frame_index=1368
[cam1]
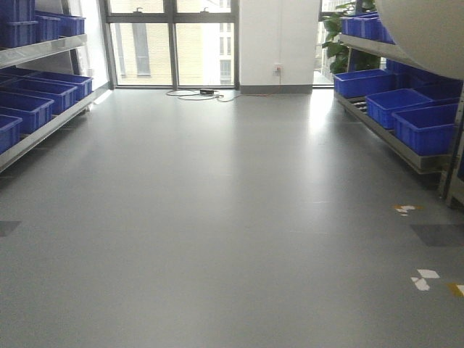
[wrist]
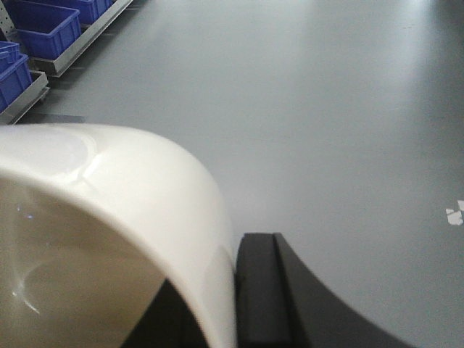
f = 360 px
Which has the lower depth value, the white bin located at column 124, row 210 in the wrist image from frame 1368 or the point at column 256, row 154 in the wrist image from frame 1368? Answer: The white bin located at column 124, row 210 in the wrist image from frame 1368 is nearer the lens.
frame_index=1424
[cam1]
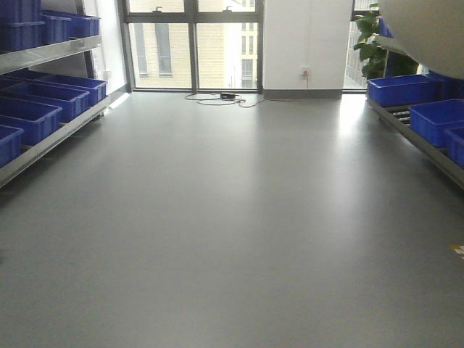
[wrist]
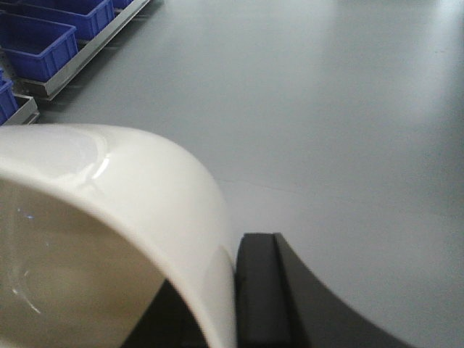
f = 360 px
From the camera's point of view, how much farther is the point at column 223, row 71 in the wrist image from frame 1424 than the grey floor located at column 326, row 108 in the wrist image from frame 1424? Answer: 0.38 metres.
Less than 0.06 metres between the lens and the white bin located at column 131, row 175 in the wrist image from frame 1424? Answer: no
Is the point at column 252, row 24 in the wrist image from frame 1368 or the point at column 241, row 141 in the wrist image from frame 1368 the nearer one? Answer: The point at column 241, row 141 in the wrist image from frame 1368, by the look of it.
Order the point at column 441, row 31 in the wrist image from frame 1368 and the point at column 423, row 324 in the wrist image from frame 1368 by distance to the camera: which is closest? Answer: That would be the point at column 423, row 324 in the wrist image from frame 1368.
